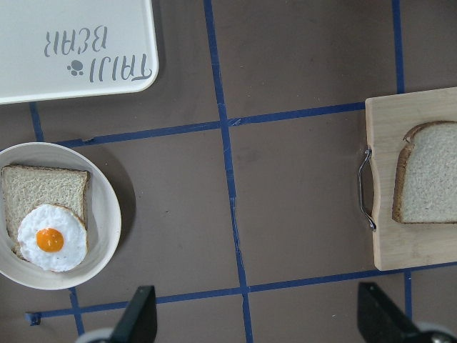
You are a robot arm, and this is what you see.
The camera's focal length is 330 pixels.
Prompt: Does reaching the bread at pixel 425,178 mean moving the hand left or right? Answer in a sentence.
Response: Relative to my fingers, the bread at pixel 425,178 is on my right.

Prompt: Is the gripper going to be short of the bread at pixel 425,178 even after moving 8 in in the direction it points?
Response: Yes.

